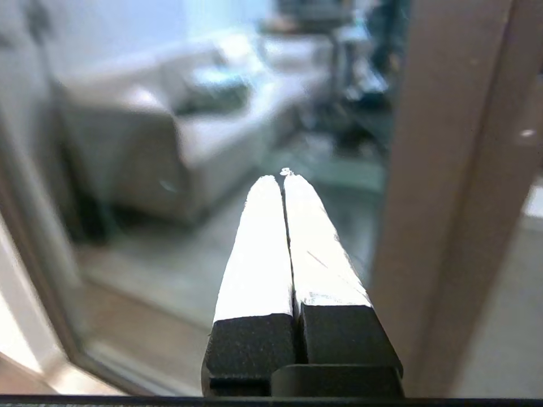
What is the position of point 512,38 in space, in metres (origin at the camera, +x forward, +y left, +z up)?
(0.331, -0.209, 0.143)

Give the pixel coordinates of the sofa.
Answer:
(157,141)

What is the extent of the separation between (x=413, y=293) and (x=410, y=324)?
0.203ft

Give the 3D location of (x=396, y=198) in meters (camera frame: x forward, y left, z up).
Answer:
(0.436, -0.144, 0.005)

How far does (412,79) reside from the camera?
1.196 ft

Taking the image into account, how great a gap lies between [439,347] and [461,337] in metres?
0.037

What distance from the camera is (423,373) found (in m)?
0.594

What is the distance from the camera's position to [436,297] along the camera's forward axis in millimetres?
498

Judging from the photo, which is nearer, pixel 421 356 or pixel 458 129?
pixel 458 129

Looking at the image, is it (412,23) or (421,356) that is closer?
(412,23)

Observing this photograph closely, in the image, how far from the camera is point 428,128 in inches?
15.03

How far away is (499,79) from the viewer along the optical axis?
0.352 metres

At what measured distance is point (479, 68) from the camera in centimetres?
33.9

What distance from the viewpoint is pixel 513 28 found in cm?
32.6

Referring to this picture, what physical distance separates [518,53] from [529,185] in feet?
0.496

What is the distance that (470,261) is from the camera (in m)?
0.482

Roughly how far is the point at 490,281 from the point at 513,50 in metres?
0.288
